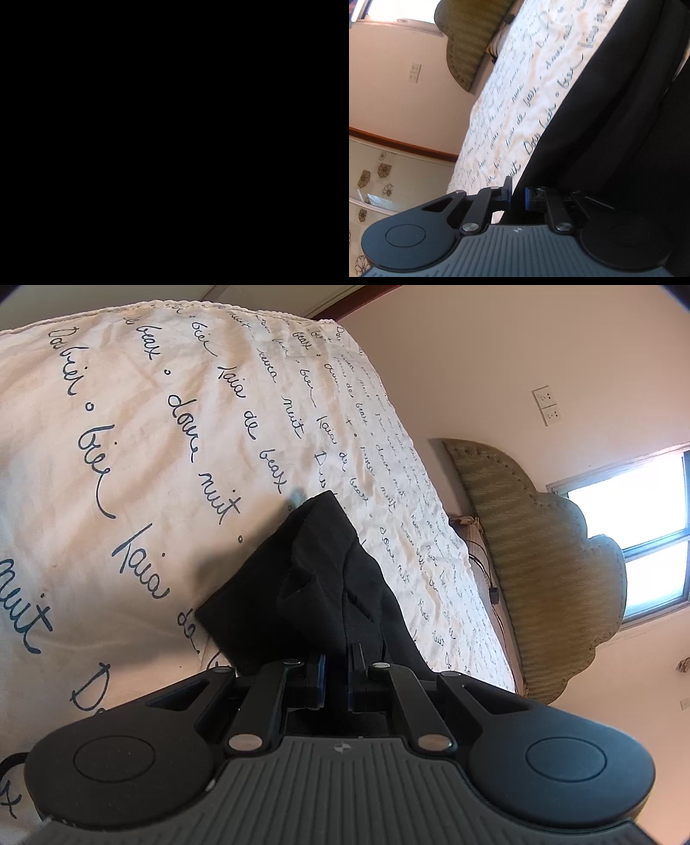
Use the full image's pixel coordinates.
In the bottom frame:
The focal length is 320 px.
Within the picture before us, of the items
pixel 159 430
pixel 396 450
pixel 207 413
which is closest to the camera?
pixel 159 430

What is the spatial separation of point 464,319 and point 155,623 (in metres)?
1.484

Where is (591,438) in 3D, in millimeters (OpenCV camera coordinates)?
(1146, -615, 1020)

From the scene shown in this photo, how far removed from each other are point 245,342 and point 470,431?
1266 millimetres

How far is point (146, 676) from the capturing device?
127 mm

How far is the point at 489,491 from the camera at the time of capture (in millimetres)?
1314

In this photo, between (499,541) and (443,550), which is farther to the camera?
(499,541)

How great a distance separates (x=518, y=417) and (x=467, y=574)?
90.1cm

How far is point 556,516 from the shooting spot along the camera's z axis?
1.250 m

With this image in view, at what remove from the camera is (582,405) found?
95.6 centimetres

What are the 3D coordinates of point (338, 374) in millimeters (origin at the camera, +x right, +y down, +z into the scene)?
(-2, -281, 389)

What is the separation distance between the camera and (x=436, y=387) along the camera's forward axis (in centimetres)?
117.2

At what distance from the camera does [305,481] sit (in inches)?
10.68

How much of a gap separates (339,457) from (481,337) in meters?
1.219

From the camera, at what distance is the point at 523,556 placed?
4.686 feet

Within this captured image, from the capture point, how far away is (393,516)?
42.3 centimetres

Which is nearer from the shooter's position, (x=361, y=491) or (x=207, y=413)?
(x=207, y=413)
